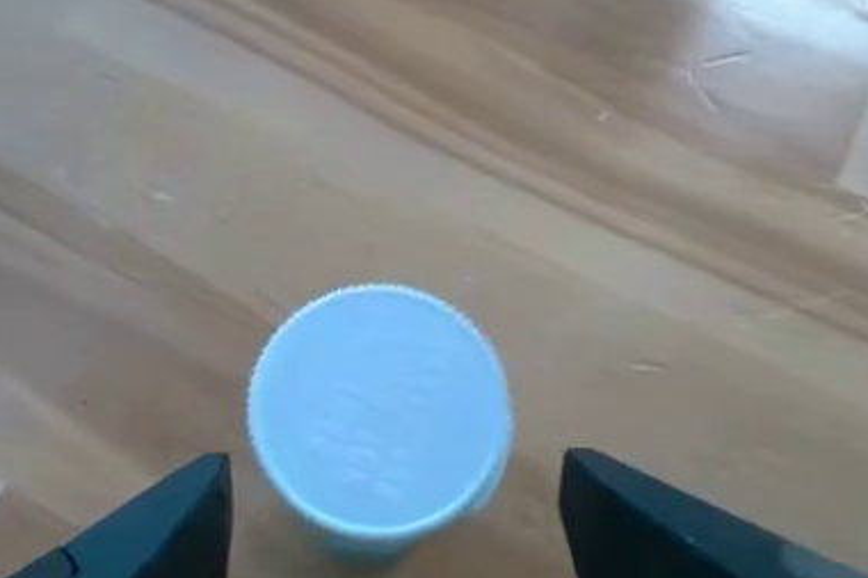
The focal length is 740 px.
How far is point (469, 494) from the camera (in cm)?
7.0
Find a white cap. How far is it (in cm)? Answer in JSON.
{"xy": [378, 387], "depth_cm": 7.3}
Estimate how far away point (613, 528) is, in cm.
9.0
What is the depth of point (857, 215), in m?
0.146
